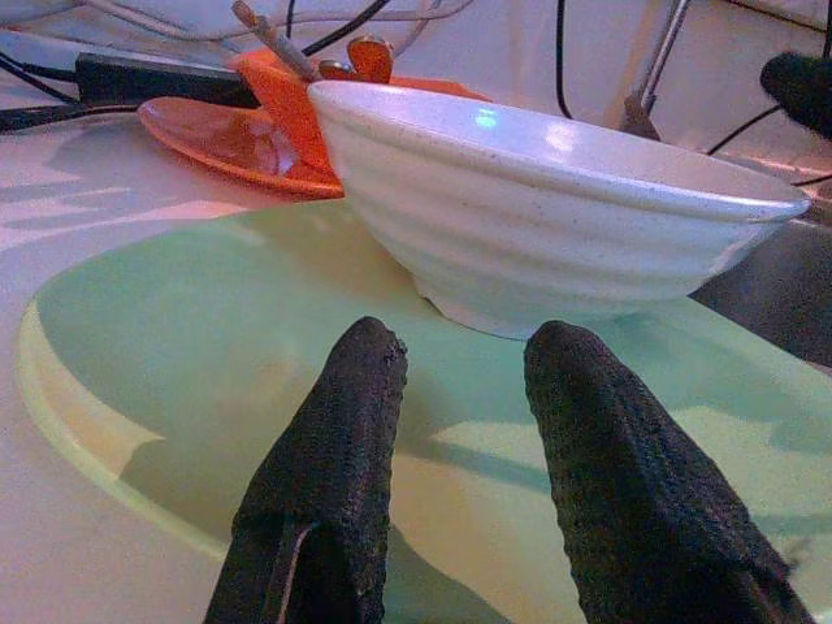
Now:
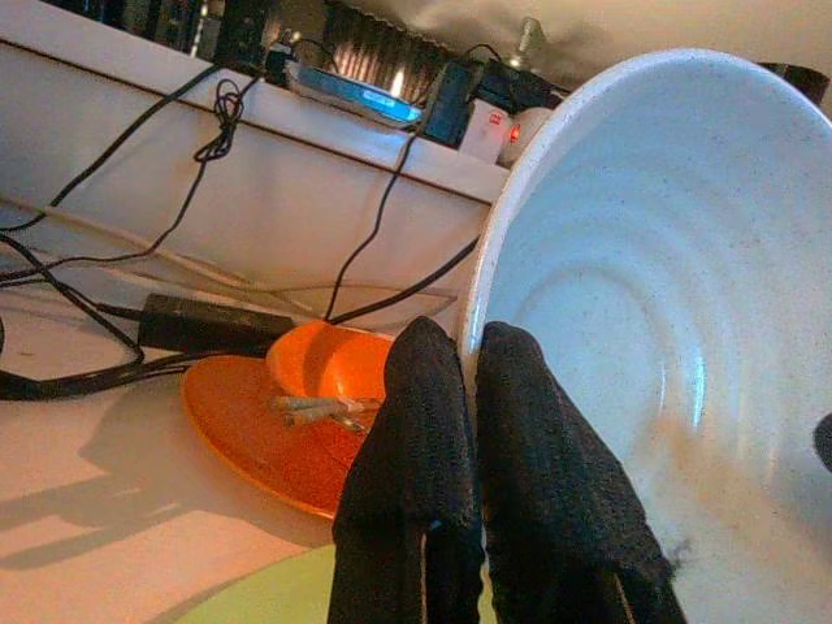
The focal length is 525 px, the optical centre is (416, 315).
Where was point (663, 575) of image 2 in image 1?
on the gripper
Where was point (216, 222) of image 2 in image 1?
out of view
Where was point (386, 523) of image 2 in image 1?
on the gripper
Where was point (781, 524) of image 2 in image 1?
out of view
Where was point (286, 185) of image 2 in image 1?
out of view
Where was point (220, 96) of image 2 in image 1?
out of view
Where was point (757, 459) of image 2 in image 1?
out of view
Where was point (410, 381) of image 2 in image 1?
on the gripper
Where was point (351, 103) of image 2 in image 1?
out of view
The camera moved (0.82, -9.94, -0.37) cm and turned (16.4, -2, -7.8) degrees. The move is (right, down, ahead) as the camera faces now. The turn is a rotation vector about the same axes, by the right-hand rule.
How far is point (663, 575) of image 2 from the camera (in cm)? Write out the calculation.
Match in image 1: it moves with the camera, so can't triangulate
Depth by eye ≈ 5.7 cm
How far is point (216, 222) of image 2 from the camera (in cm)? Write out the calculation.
Match in image 1: out of view, so can't triangulate
Depth by eye ≈ 50.3 cm
